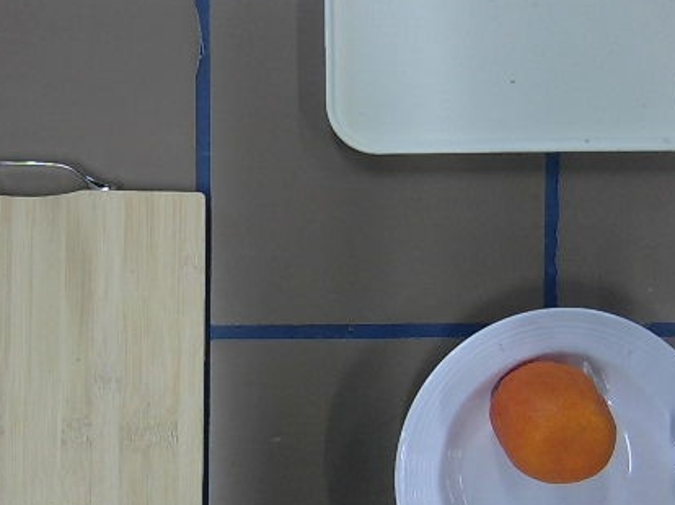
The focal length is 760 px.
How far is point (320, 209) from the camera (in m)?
0.514
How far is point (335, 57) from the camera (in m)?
0.510
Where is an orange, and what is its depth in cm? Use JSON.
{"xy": [555, 429], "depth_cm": 45.3}
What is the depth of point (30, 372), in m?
0.500
